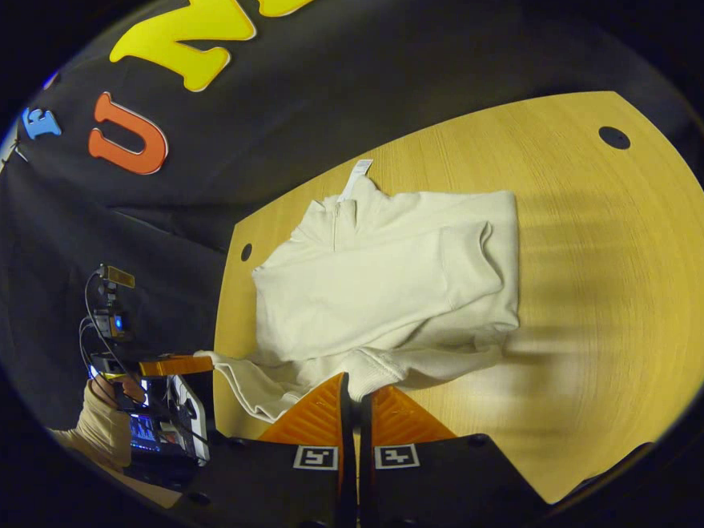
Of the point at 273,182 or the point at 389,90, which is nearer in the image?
the point at 389,90

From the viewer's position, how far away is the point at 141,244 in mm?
747

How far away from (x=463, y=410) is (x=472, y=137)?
1.466 ft

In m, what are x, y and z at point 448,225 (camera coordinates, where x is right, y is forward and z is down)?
(0.122, 0.306, -0.055)

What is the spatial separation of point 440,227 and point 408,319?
14.1 centimetres

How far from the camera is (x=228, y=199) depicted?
66.5 centimetres

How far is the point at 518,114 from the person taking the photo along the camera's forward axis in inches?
11.70

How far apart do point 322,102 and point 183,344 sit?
4.170ft

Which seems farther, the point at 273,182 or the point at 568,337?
the point at 273,182

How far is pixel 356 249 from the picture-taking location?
1.316 ft

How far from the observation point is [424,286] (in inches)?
11.44

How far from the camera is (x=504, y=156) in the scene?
296 mm

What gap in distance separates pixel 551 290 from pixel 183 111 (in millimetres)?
663

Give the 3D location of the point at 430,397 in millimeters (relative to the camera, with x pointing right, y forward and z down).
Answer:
(92, 254, 178)

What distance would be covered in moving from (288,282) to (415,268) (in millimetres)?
256

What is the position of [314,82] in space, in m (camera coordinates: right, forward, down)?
(-0.062, 0.311, -0.329)

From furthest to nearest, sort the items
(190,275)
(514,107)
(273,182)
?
(190,275)
(273,182)
(514,107)

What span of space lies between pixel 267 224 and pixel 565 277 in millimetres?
653

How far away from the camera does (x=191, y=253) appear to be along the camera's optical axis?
0.889 metres

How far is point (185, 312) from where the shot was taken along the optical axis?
0.965 meters

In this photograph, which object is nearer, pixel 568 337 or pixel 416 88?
pixel 568 337

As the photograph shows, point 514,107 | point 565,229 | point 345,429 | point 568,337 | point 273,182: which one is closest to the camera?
point 345,429

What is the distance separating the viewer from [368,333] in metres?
0.300
